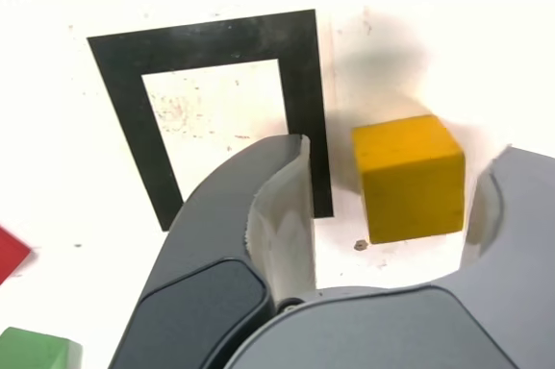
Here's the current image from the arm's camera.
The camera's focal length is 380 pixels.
Given the thin black strip, is the small green matte cube located at <33, 356> left or right of it in the image?
left
Quick one: is the thin black strip closer to the lens than the small green matte cube located at <33, 356>, or farther?
closer
Which direction, right or left, gets the yellow cube located at <409, 159> over to the thin black strip?
left
Measured from the camera, is the small green matte cube located at <33, 356> closer or farther than the yellow cube located at <409, 159>?
farther
Is the width of the yellow cube located at <409, 159> larger than 0.084 m?
no
Take the small green matte cube located at <33, 356> as the reference point: in the frame, is the thin black strip up or down from it?
up
